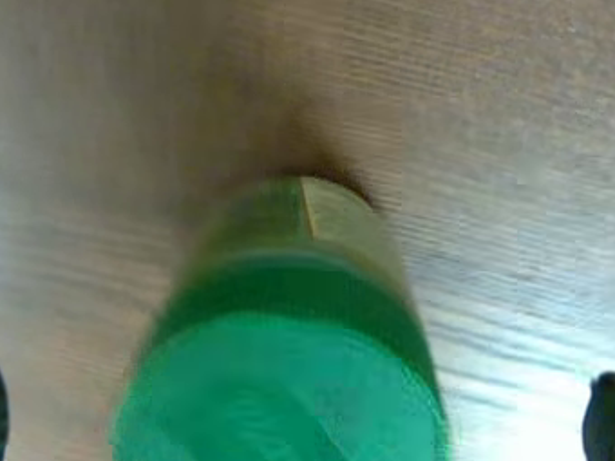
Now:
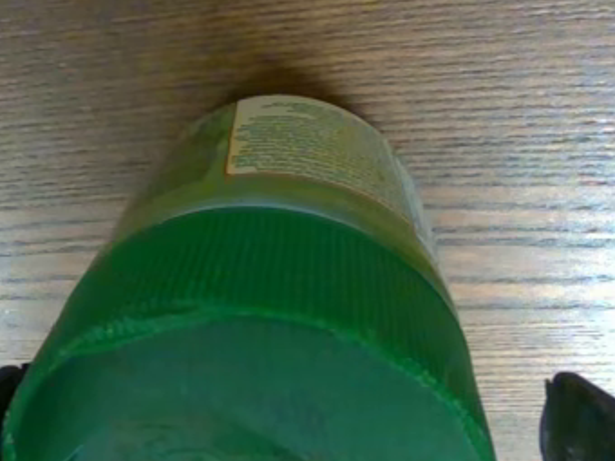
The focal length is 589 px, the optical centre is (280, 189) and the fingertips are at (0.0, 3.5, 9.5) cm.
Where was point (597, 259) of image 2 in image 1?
[514, 369]
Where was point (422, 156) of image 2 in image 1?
[410, 257]
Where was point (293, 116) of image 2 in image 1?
[335, 204]
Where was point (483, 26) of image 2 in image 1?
[481, 179]
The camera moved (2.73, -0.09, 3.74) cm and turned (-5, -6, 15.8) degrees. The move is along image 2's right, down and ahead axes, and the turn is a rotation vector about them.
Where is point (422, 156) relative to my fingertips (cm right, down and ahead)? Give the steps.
Match in image 1: (410, 257)
Lens distortion: small
Corrected for the turn = (410, 257) rotated by (5, 6, -15.8) degrees = (482, 160)
Shift in x = 482 - 422 = 60 px
Pixels from centre = 482 - 280 = 202 px
Depth = (focal length * move right - pixels from centre * move ahead) / shift = (589 * 2.73 - 202 * 3.74) / 60 = (1607.97 - 755.48) / 60 = 852.49 / 60 = 14.2 cm
Right of the camera = (x - centre x) * depth / focal length = (422 - 280) * 14.2 / 589 = 3.4 cm
Down from the camera = (y - centre y) * depth / focal length = (156 - 189) * 14.2 / 589 = -0.8 cm
From the fingertips = (right, down, depth) - fingertips = (3.4, -0.8, 14.2) - (0.0, 3.5, 9.5) = (3.4, -4.3, 4.7) cm
Would closing now pinch that exact spot? no
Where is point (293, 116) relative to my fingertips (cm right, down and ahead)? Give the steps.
Match in image 1: (335, 204)
Lens distortion: small
Corrected for the turn = (335, 204) rotated by (5, 6, -15.8) degrees = (392, 129)
Shift in x = 392 - 293 = 99 px
Pixels from centre = 392 - 280 = 112 px
Depth = (focal length * move right - pixels from centre * move ahead) / shift = (589 * 2.73 - 112 * 3.74) / 99 = (1607.97 - 418.88) / 99 = 1189.09 / 99 = 12.0 cm
Right of the camera = (x - centre x) * depth / focal length = (293 - 280) * 12.0 / 589 = 0.3 cm
Down from the camera = (y - centre y) * depth / focal length = (116 - 189) * 12.0 / 589 = -1.5 cm
From the fingertips = (right, down, depth) - fingertips = (0.3, -1.5, 12.0) - (0.0, 3.5, 9.5) = (0.3, -5.0, 2.5) cm
Would closing now pinch that exact spot? no
